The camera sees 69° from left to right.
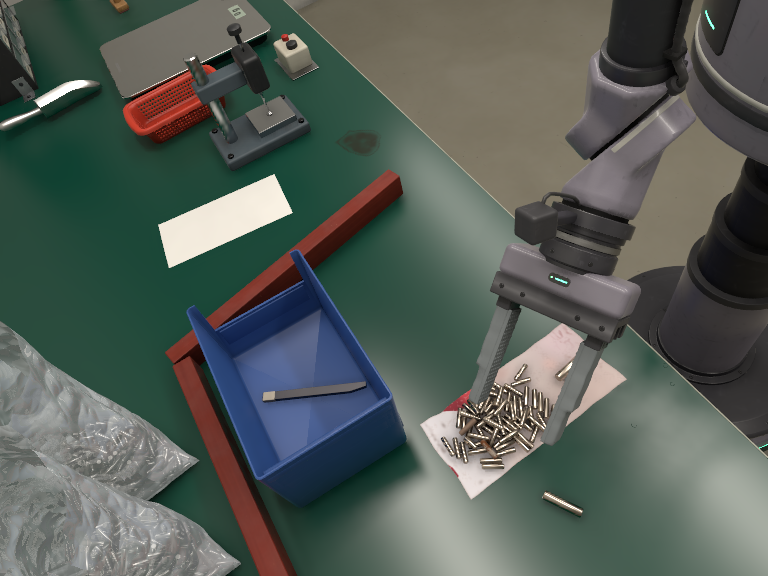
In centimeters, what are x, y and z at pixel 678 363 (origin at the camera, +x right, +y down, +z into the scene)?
(58.9, 15.1, 112.3)

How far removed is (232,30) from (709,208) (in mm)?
1458

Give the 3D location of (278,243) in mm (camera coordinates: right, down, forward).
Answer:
(-162, -68, 861)

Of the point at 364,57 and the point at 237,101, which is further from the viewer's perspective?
the point at 364,57

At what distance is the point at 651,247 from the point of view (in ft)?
5.349

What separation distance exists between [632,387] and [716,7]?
0.417 m

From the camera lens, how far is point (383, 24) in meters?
2.576

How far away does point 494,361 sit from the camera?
52.2 cm

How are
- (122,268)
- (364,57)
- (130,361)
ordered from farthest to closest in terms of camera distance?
(364,57), (122,268), (130,361)

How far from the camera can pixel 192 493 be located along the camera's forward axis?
0.657m

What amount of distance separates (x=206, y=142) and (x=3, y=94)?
0.574 meters

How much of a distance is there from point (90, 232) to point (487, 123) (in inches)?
59.22

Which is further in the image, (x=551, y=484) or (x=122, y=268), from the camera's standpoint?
(x=122, y=268)

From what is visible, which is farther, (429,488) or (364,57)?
(364,57)

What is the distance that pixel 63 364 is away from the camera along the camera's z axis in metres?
0.802

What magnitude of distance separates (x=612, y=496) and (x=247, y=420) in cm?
39.3

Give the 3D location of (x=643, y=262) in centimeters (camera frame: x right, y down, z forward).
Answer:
(74.3, -7.3, 160.6)

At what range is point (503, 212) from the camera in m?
0.814

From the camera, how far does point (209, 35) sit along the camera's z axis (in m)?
1.206

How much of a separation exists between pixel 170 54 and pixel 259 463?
97.7 cm

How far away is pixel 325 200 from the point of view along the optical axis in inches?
35.26

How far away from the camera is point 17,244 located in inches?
38.26

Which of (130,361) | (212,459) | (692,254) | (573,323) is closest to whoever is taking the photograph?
(573,323)
